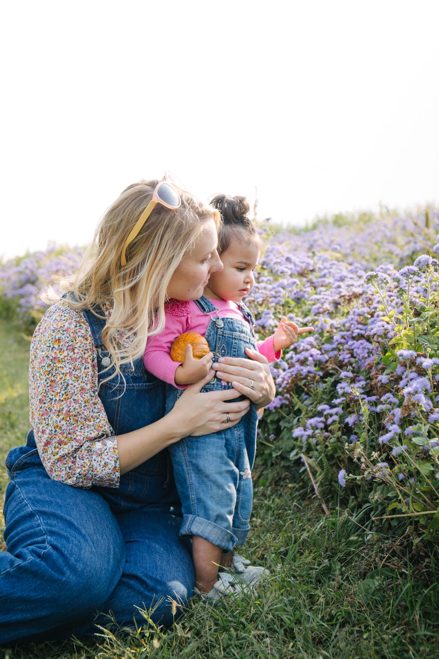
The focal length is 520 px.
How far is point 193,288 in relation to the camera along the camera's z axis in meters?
2.14

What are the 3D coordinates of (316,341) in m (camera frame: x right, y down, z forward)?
(0.57, 0.07, 3.04)

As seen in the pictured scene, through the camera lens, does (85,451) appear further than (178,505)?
No

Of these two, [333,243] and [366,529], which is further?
[333,243]

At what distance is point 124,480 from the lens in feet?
7.11

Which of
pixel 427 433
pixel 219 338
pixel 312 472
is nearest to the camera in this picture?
pixel 427 433

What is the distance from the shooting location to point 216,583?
2.09 m

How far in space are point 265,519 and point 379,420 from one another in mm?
771

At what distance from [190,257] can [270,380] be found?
69 centimetres

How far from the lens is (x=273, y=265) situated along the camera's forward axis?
12.9 feet

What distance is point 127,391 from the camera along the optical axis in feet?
6.98

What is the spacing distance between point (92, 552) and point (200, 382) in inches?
29.4

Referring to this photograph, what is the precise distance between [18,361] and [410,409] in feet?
18.8

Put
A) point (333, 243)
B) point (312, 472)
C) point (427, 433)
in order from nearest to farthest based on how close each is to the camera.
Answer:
point (427, 433), point (312, 472), point (333, 243)

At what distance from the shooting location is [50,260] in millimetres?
8734

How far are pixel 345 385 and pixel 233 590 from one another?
40.0 inches

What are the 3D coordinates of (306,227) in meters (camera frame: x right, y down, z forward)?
(1.48, -1.73, 8.93)

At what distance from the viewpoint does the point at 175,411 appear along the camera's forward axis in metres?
2.08

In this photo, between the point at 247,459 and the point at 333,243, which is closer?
the point at 247,459

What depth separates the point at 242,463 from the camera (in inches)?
88.0

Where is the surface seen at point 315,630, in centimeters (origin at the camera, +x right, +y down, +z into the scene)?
(33, 103, 180)

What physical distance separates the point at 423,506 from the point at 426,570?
255mm

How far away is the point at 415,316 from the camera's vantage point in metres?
2.46
